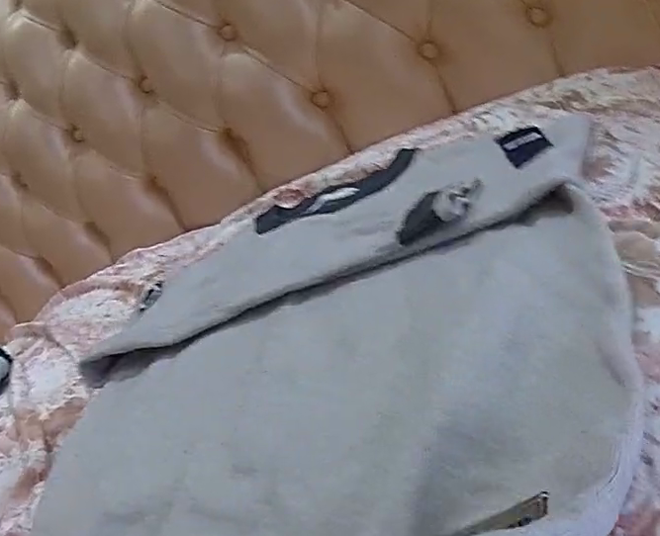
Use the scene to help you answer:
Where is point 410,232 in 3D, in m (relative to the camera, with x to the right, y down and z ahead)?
(0.042, -0.019, 0.324)

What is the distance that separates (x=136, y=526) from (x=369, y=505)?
0.123m

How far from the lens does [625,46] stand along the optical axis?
0.641m

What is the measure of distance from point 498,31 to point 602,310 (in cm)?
54.9

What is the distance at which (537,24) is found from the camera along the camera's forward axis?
659 millimetres

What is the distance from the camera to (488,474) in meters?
0.186

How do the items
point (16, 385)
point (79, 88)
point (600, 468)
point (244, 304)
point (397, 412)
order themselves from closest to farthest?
1. point (600, 468)
2. point (397, 412)
3. point (244, 304)
4. point (16, 385)
5. point (79, 88)

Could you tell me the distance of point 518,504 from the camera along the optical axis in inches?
6.72

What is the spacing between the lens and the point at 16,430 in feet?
1.598

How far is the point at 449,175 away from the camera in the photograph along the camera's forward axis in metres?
0.379

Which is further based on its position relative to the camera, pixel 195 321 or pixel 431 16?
pixel 431 16

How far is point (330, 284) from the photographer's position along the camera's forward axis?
1.113ft

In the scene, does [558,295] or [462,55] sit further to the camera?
[462,55]

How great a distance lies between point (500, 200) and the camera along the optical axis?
318 millimetres

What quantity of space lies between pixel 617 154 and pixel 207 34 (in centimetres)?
55.6

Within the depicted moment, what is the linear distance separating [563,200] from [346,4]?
0.495 m

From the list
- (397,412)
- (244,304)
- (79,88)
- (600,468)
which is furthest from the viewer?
(79,88)

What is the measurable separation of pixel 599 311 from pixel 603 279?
0.020 meters

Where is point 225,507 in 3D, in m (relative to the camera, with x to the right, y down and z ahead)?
(-0.044, 0.096, 0.233)

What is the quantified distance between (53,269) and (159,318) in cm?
63.2

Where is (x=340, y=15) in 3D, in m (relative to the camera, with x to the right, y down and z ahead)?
(0.009, -0.312, 0.699)

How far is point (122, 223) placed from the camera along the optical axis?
88.3 cm

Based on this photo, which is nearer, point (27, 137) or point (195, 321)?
point (195, 321)
